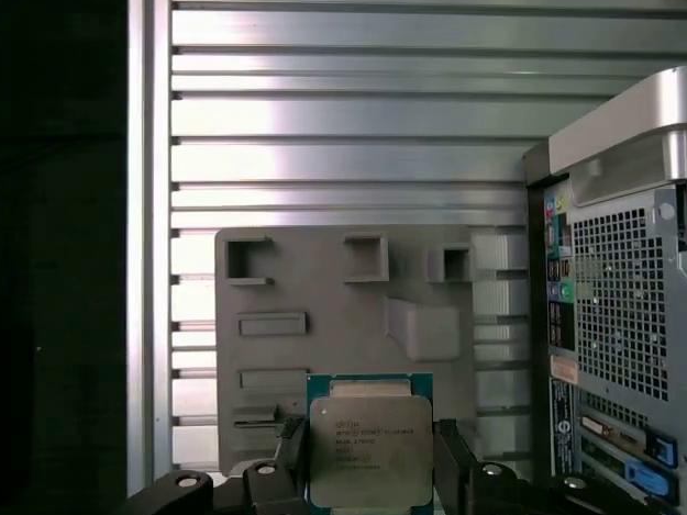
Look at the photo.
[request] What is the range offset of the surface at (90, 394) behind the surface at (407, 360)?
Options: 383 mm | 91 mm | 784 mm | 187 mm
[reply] 784 mm
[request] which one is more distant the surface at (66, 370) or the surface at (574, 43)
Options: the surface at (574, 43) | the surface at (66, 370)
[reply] the surface at (66, 370)
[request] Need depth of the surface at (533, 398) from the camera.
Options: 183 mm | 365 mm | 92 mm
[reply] 365 mm
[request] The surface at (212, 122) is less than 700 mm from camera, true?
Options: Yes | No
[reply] Yes
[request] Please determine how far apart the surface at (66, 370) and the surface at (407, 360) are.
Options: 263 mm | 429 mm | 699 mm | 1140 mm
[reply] 1140 mm
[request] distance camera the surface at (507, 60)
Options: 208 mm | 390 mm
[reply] 390 mm
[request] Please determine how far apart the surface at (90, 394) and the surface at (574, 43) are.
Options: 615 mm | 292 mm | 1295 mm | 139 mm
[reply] 1295 mm
